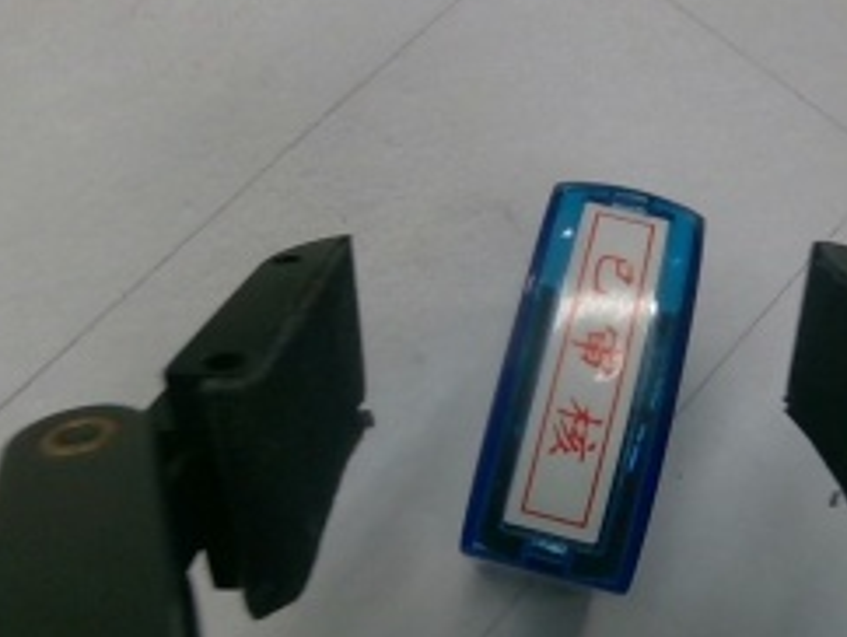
<question>If the translucent blue plastic stamp were pushed to the right in the image, would it end up nearer the photo's centre?</question>
<answer>no</answer>
<question>Is the translucent blue plastic stamp closer to the image's right edge than to its left edge?</question>
<answer>yes</answer>
